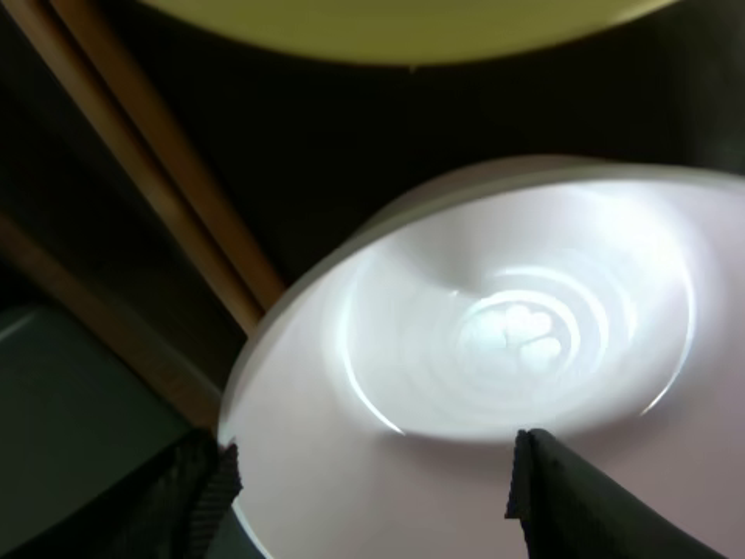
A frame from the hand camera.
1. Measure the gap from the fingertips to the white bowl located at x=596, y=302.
About 68 mm
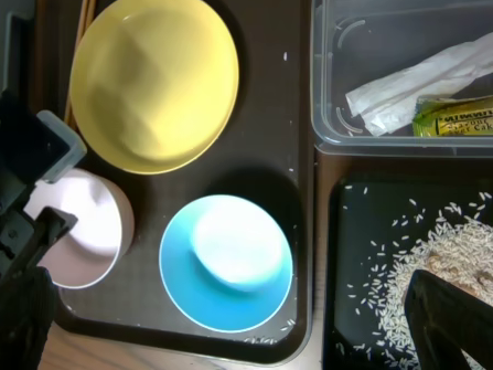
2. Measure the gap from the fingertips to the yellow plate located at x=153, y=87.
About 315 mm
